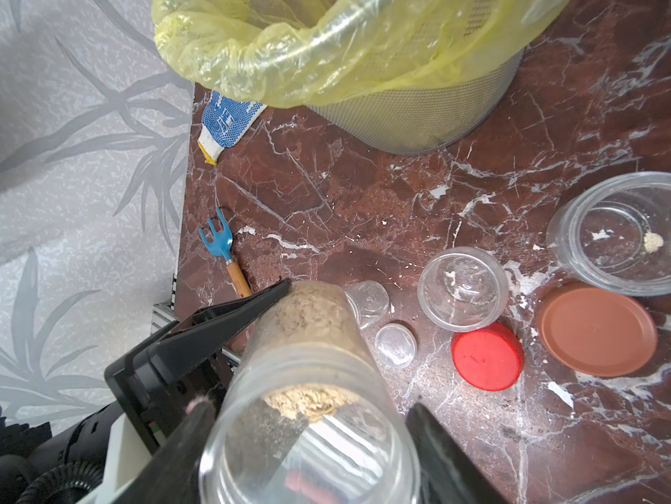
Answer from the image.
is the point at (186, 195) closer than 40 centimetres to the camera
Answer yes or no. No
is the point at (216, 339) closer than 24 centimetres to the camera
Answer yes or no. Yes
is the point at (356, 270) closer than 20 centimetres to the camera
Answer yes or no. No
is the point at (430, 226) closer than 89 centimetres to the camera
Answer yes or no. Yes
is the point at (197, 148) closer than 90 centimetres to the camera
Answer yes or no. Yes
